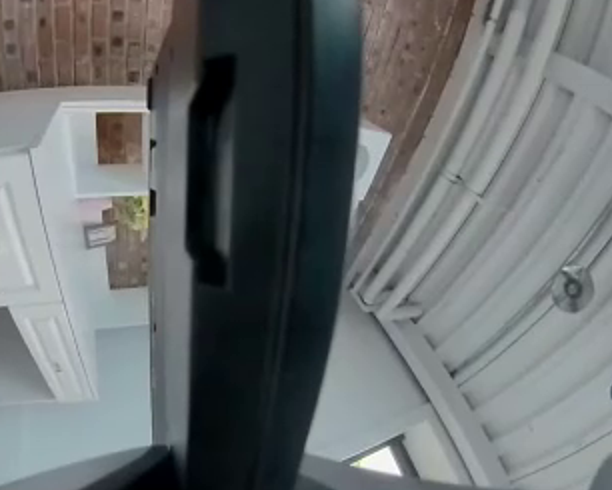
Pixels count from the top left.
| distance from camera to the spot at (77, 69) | 74.0 centimetres |
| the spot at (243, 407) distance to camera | 5.6 centimetres |
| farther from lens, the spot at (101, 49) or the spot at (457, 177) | the spot at (457, 177) |
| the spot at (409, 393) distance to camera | 193.2 centimetres |
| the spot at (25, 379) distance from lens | 74.1 centimetres |
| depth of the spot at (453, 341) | 207.2 centimetres |
